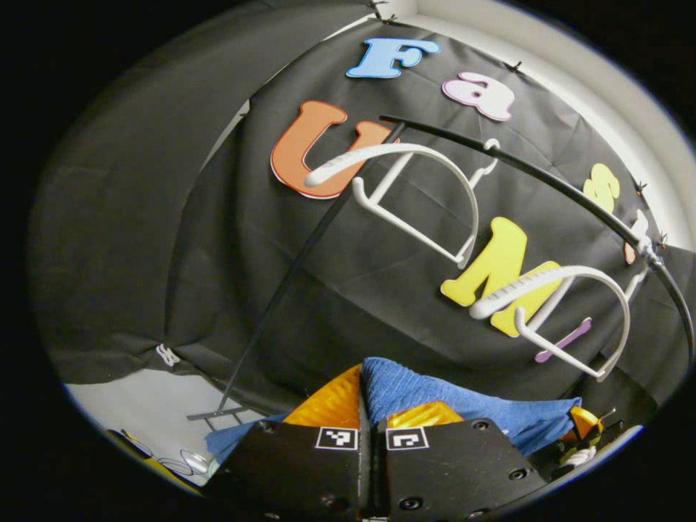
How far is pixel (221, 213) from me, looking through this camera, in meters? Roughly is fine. 0.62 meters.
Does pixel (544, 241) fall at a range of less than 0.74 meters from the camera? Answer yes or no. Yes.
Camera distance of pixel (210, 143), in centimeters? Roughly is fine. 47 centimeters.
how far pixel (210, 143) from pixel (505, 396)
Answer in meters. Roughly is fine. 1.37 meters.
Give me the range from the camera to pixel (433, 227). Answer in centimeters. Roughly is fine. 52 centimeters.
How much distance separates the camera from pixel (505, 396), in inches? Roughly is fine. 23 inches.
